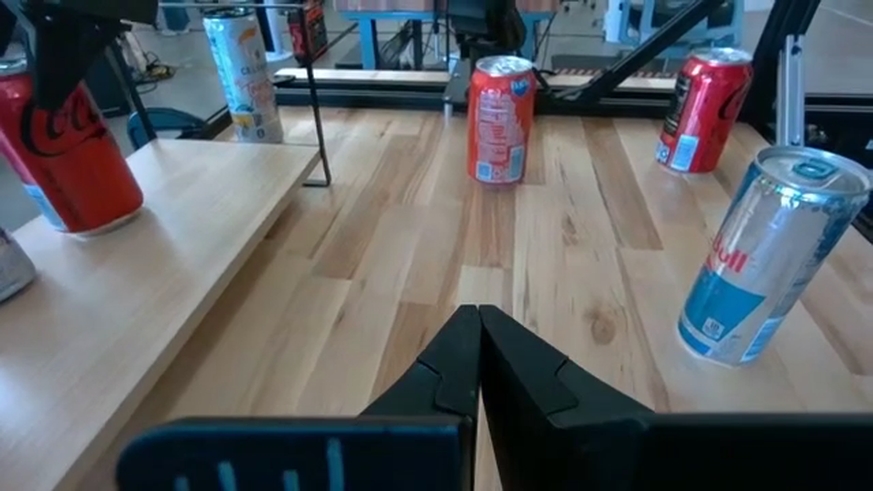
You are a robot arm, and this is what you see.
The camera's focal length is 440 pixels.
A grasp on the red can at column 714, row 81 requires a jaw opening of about 2.5 in.
